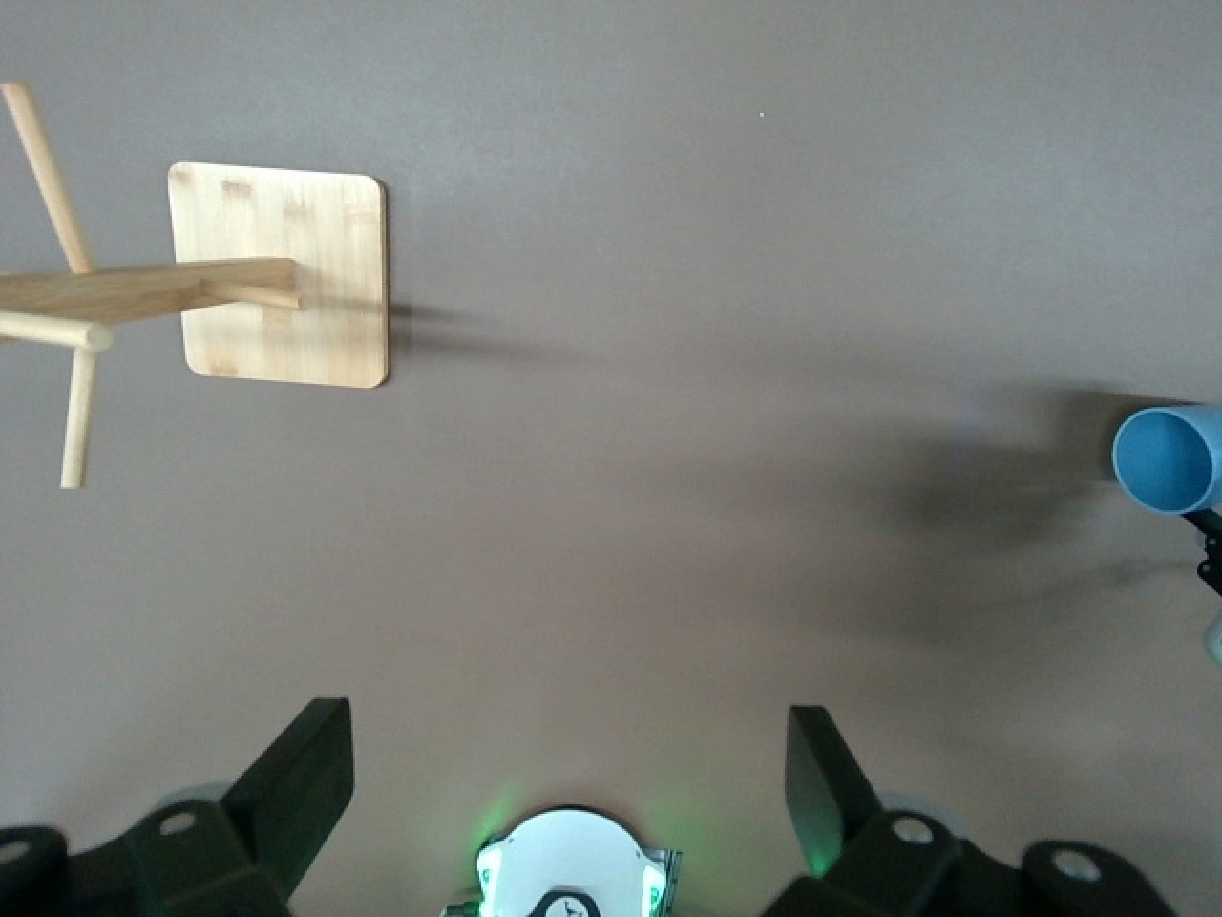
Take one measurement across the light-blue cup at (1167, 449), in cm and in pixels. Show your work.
Real span ≈ 8.1 cm
Edge pixels: (1167, 407), (1167, 512)
Span in pixels = 512 − 407 = 105 px
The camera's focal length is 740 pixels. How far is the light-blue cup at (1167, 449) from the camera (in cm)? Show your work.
Depth = focal length × real span ÷ span in pixels = 740 × 8.1 ÷ 105 = 57.1 cm
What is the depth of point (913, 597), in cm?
64.3
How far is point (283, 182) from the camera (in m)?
0.547
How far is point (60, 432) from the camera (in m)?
0.621
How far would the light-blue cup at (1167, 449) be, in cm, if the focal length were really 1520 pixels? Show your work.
Depth = focal length × real span ÷ span in pixels = 1520 × 8.1 ÷ 105 = 117.3 cm
